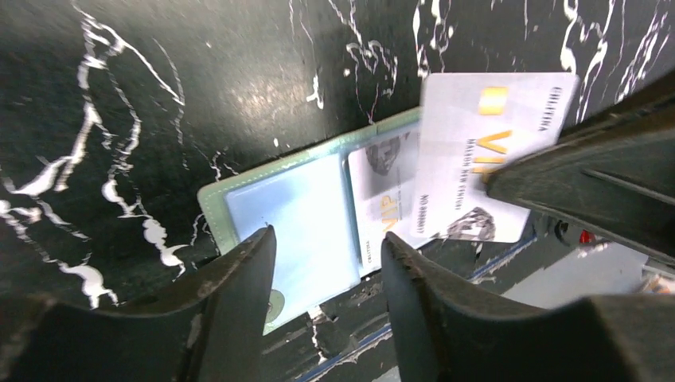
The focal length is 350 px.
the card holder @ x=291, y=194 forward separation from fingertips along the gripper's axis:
3 cm
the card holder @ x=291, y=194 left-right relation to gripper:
left
